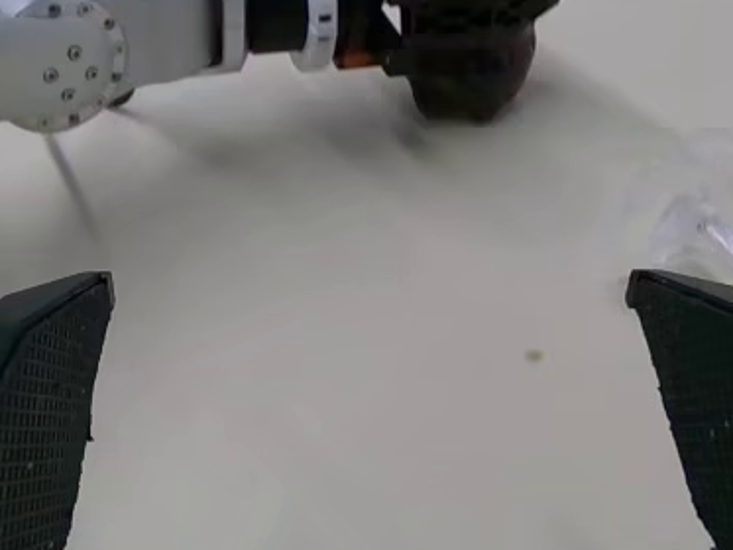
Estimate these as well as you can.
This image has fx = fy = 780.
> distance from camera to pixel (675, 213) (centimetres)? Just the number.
34.9
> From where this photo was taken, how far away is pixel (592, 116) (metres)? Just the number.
0.392
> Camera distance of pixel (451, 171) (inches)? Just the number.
14.5
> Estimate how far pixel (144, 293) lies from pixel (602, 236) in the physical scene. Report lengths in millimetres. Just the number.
199
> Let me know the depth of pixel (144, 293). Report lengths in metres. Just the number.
0.326
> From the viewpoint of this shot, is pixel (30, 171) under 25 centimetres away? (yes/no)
No
